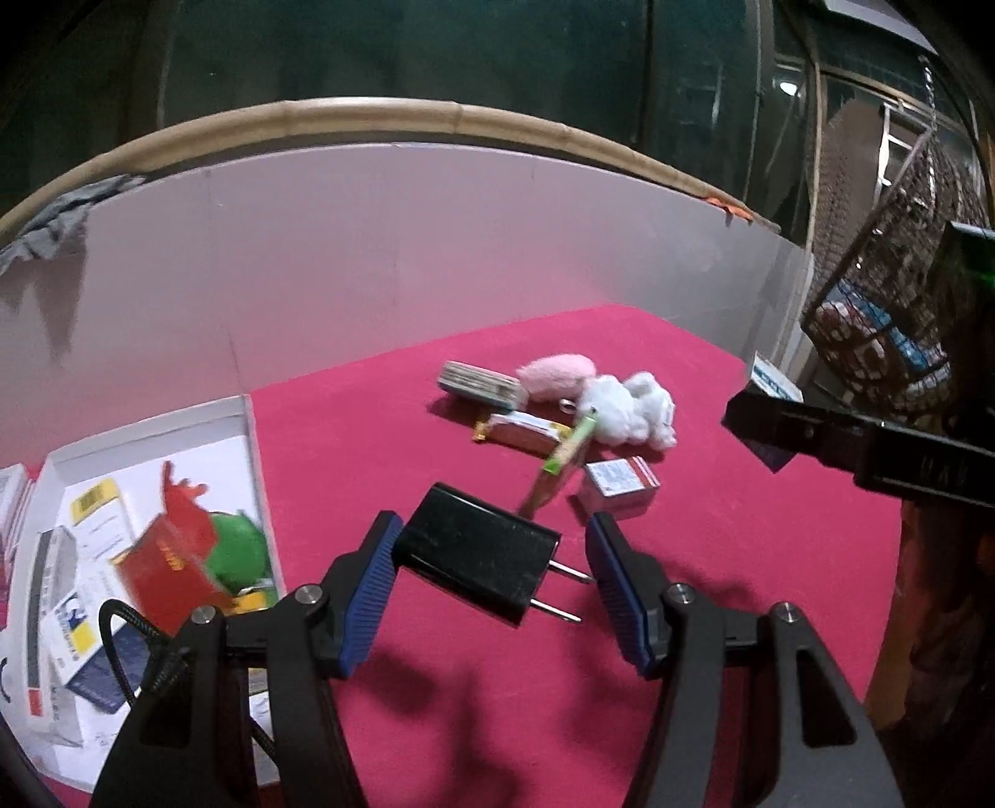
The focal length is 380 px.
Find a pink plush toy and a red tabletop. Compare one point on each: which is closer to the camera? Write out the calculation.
Pink plush toy: pixel (557, 373), depth ≈ 34.9 cm
Red tabletop: pixel (386, 447), depth ≈ 31.6 cm
Compare the depths: 31.6 < 34.9
Answer: red tabletop
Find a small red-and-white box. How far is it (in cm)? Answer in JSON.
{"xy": [619, 488], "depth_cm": 25.4}
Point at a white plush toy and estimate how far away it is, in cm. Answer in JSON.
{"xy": [629, 407], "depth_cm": 31.7}
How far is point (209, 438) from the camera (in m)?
0.28
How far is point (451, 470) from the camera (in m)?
0.30
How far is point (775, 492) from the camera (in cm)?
29.8
